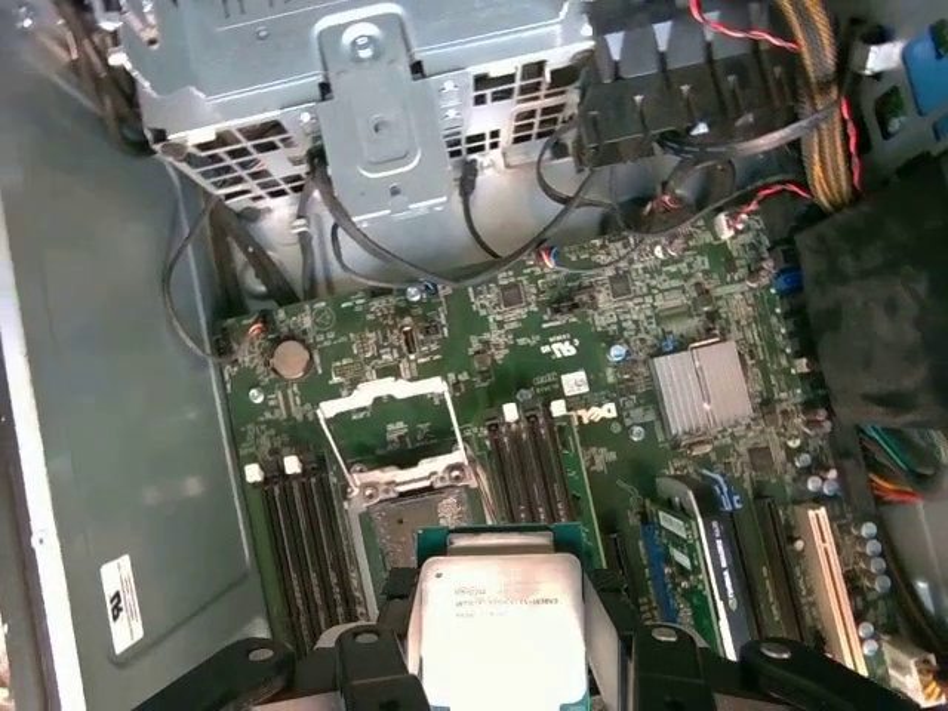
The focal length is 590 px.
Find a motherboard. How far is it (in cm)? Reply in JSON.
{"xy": [633, 399], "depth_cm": 31.3}
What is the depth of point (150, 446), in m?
0.24
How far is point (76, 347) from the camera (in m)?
0.21
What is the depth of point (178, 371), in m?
0.28
